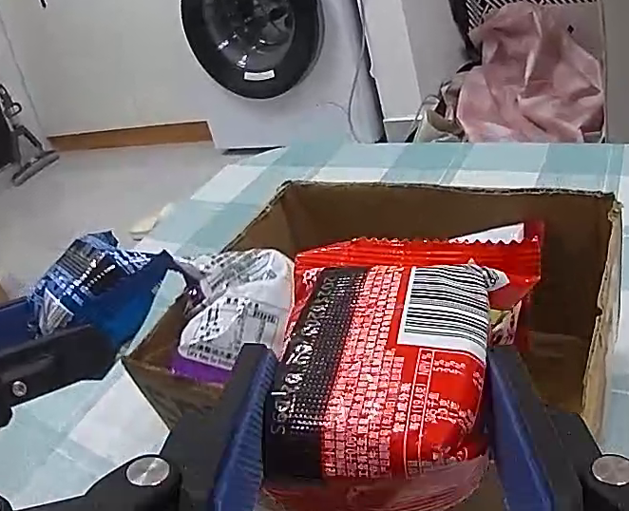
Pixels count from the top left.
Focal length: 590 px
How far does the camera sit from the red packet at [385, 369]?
Approx. 4.4 inches
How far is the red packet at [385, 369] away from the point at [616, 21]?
Approx. 55.3 inches
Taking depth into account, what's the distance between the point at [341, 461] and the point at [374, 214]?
Approx. 10.5 inches
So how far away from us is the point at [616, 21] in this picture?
Approx. 46.5 inches
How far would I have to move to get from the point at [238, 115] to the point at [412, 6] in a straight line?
Approx. 30.1 inches
